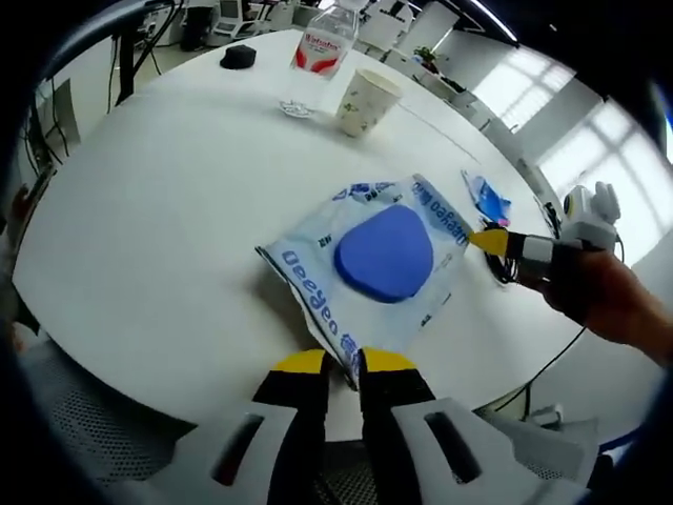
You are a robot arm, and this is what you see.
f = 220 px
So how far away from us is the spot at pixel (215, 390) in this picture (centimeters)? 9.3
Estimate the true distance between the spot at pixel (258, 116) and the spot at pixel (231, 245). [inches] 6.6
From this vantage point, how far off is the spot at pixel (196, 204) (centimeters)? 13.6
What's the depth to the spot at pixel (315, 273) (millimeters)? 142
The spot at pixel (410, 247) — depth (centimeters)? 19.5
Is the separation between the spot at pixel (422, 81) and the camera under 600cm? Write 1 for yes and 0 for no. 1
